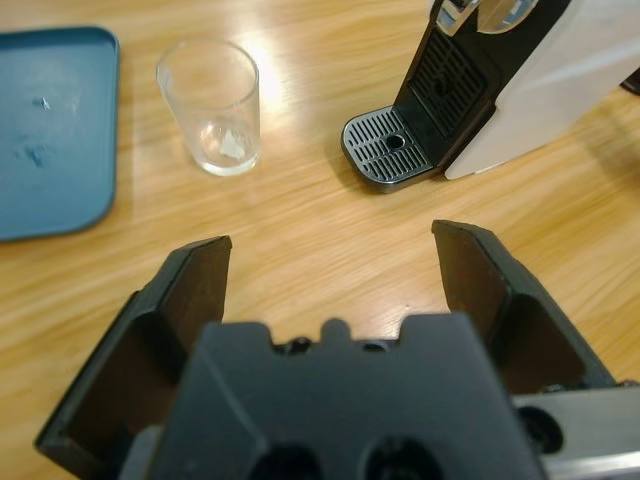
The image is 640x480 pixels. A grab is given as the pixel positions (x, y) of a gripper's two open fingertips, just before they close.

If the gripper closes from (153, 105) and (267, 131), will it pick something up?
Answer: Yes

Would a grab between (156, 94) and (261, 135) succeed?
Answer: Yes

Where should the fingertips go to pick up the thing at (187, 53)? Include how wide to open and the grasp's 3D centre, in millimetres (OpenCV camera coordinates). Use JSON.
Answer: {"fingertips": [[157, 89], [270, 95]], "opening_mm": 90, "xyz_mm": [-92, -138, 245]}

